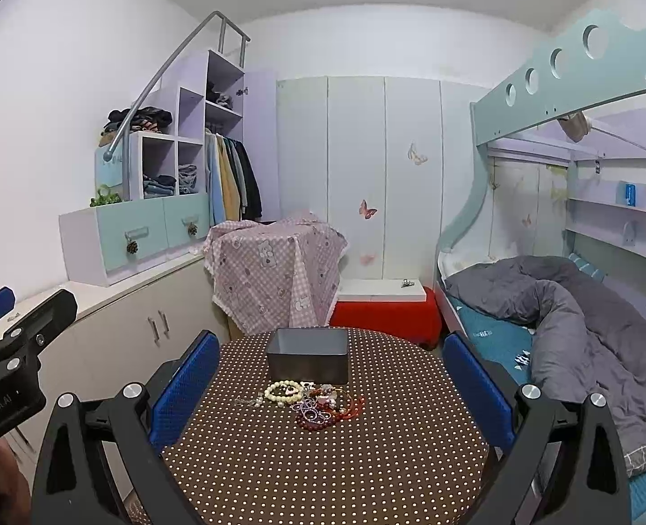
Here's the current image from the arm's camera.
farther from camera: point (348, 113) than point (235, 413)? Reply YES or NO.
YES
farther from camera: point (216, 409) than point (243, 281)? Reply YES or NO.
NO
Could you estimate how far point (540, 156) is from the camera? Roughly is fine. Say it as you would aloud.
one hundred forty-six centimetres
